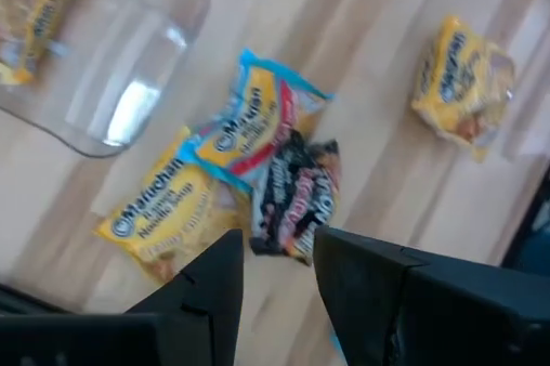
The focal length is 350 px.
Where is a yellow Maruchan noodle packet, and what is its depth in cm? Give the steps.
Pixel: (465, 78)
Edge pixels: (422, 59), (504, 113)
Apparent span = √((504 - 422)² + (113 - 59)²) = 98 px
Physical span ≈ 11.3 cm
Depth = focal length × physical span / apparent span = 350 × 11.3 / 98 = 40.4 cm
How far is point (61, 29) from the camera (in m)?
0.346
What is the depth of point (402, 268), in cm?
6.3
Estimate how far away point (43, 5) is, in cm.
31.0
